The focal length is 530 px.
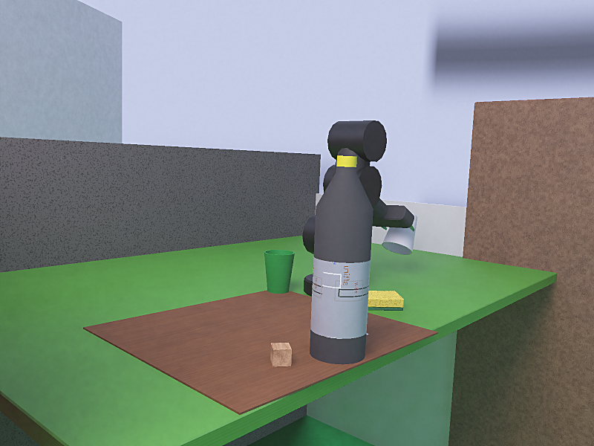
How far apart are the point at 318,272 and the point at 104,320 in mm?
435

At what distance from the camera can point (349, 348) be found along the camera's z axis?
80.2 centimetres

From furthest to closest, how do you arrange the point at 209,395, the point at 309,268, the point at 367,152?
the point at 309,268
the point at 367,152
the point at 209,395

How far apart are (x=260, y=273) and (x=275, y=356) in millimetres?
660

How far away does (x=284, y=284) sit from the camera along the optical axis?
1209 mm

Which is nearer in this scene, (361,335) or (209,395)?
(209,395)

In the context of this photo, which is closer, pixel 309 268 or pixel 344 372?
pixel 344 372

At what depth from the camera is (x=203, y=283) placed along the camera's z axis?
129.0 centimetres

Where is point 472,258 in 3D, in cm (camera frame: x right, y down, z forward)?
(58.3, 11.7, 177.1)

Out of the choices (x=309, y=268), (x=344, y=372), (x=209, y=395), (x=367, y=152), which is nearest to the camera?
(x=209, y=395)

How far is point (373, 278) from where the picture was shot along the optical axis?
1.42 metres

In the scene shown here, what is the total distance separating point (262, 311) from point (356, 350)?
0.30 metres

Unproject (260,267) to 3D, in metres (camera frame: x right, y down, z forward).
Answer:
(-0.101, 0.126, 1.501)

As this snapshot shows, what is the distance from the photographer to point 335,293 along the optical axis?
79.1cm

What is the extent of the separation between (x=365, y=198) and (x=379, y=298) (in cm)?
37.7

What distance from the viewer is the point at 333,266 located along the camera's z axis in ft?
2.58

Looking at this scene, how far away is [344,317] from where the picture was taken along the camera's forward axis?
79.4 cm

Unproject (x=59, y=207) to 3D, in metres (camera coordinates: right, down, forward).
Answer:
(-0.632, -0.042, 1.416)

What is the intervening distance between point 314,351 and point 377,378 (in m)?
1.35

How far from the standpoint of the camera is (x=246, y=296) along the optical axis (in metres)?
1.17

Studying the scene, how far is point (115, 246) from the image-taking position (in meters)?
1.55

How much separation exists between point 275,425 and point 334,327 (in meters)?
1.55
